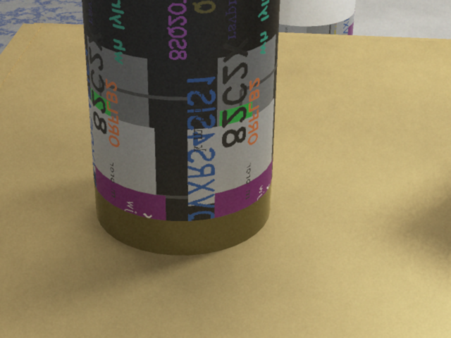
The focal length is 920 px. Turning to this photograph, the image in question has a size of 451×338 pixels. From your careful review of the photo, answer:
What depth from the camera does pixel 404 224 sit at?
1.171ft

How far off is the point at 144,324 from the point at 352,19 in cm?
38.0

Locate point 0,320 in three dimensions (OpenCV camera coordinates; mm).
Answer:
(-74, 50, 303)

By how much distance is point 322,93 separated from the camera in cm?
46.0

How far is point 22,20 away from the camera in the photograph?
11.954 ft

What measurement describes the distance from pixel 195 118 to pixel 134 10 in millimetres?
42

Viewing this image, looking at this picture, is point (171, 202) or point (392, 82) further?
point (392, 82)

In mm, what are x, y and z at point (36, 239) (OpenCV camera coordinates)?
(-71, 26, 345)

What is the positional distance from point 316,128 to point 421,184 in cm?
6.3

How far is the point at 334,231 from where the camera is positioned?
0.352 metres

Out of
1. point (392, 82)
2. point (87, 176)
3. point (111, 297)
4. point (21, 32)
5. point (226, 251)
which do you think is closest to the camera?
point (111, 297)

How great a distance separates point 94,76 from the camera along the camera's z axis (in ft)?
1.047

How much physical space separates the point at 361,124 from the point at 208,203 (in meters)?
0.129

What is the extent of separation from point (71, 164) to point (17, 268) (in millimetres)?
76

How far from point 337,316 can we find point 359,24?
0.760 metres

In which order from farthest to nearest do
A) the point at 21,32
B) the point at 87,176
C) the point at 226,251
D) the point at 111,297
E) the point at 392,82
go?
the point at 21,32, the point at 392,82, the point at 87,176, the point at 226,251, the point at 111,297

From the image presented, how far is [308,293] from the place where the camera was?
0.318 m

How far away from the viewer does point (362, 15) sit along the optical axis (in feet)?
3.467

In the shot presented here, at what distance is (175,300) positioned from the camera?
31.4 centimetres

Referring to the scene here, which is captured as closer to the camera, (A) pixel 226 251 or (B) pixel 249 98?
(B) pixel 249 98

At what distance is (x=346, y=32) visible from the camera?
626 millimetres

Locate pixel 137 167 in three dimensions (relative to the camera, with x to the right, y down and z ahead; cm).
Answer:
(-3.1, -0.1, 32.2)
